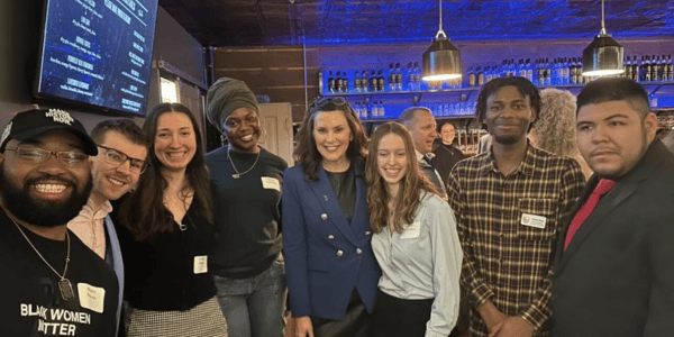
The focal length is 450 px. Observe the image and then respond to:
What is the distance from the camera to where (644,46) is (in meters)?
7.38

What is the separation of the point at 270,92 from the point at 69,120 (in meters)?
5.94

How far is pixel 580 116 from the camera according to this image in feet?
4.89

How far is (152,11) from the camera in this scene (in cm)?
370

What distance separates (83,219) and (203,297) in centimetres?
59

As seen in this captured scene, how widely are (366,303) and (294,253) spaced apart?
403mm

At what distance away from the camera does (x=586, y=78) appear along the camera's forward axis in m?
6.86

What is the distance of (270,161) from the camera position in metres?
2.71

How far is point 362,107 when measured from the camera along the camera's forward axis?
6.91 metres

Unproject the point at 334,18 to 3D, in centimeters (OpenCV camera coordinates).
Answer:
(-4, -198, 591)

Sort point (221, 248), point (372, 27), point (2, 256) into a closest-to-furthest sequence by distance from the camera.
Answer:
point (2, 256) → point (221, 248) → point (372, 27)

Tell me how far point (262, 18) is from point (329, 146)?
4.26m

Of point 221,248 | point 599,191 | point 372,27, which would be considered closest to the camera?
point 599,191

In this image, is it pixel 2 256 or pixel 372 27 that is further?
pixel 372 27

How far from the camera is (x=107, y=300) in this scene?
4.48ft

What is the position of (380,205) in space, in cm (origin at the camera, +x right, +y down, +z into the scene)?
(20, 17, 203)

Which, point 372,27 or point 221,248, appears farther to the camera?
point 372,27

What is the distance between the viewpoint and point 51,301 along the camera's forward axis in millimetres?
1196

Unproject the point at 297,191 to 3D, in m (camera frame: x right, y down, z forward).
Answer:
(-0.19, 0.11, 2.14)

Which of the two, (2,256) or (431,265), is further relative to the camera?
(431,265)

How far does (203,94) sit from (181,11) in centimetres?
158

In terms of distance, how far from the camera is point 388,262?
199cm

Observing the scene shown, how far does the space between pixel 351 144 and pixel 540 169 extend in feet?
2.86
